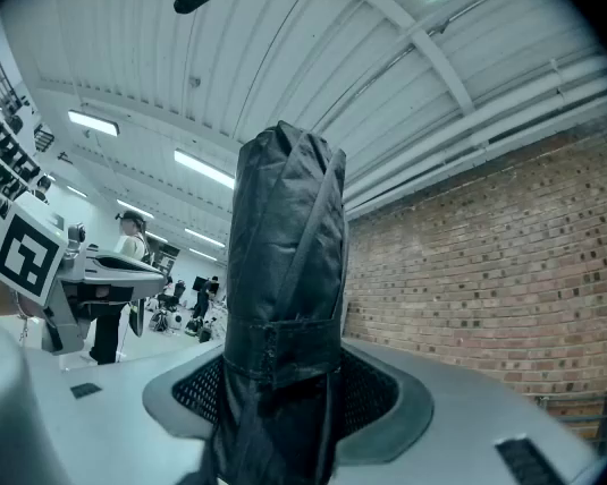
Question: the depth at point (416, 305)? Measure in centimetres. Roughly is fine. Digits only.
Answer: 109

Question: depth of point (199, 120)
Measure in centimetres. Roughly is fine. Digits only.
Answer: 157

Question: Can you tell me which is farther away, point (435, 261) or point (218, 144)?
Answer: point (218, 144)

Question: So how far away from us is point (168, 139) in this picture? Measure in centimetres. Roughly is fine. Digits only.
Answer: 183

